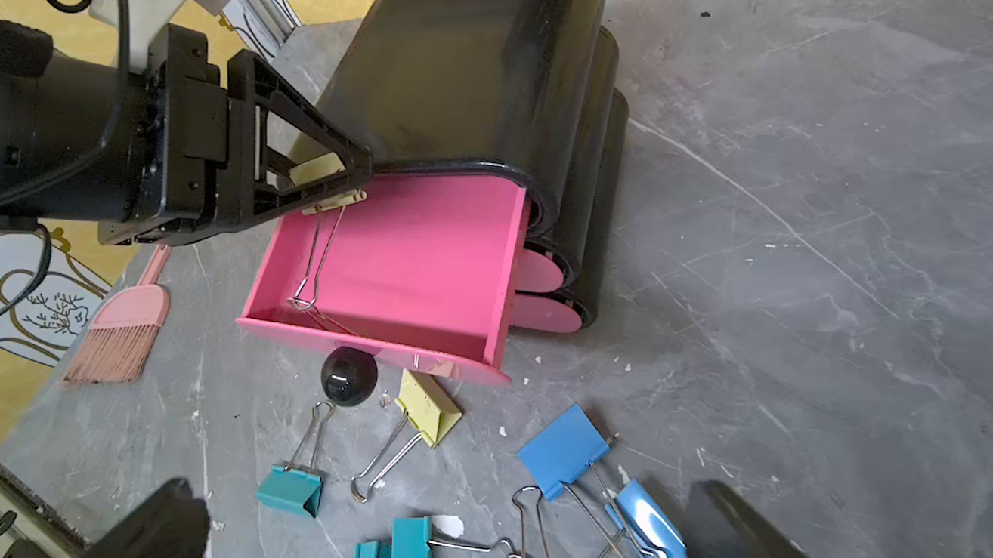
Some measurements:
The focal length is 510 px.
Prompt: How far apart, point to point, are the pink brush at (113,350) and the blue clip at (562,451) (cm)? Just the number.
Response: 51.0

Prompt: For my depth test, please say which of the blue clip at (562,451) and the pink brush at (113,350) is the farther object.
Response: pink brush

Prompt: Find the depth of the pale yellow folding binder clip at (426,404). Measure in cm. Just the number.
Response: 38.0

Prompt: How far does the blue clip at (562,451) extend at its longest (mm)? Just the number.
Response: 50

